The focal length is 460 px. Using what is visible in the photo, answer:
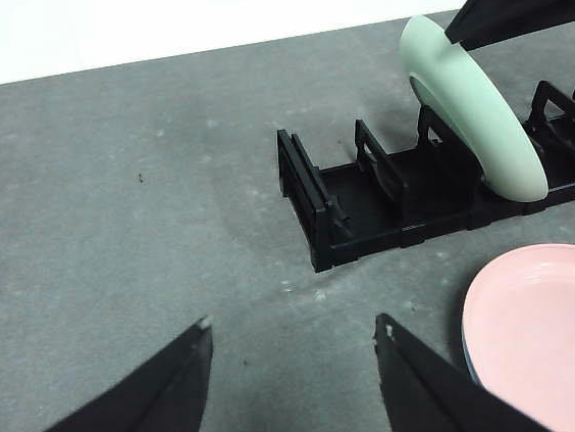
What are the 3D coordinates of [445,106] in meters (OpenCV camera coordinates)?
(0.127, -0.088, 0.374)

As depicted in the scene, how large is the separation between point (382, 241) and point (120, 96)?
431 millimetres

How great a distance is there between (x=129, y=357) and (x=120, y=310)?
1.87 inches

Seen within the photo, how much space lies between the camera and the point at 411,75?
0.406 meters

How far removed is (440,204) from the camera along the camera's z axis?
45.6cm

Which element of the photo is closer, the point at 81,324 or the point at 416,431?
the point at 416,431

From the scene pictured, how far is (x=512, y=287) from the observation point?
383 mm

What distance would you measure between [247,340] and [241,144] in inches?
10.39

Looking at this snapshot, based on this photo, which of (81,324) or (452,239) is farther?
(452,239)

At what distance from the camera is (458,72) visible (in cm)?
34.4

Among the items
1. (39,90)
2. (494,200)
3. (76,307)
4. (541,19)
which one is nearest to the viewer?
(541,19)

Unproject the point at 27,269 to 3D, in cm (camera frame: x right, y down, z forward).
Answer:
(-24.3, 5.0, 43.9)

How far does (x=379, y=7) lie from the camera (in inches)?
29.90

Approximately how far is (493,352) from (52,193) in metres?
0.461

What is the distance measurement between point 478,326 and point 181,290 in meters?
0.248

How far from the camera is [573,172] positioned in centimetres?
47.4

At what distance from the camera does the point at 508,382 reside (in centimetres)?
33.3

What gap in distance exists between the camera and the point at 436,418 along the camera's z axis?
0.263ft

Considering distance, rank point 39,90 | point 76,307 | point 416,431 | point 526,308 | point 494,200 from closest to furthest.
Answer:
point 416,431 → point 526,308 → point 76,307 → point 494,200 → point 39,90

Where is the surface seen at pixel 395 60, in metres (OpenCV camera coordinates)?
(0.159, -0.229, 0.684)

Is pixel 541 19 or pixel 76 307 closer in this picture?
pixel 541 19

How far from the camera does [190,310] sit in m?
0.398

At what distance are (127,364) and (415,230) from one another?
0.271m
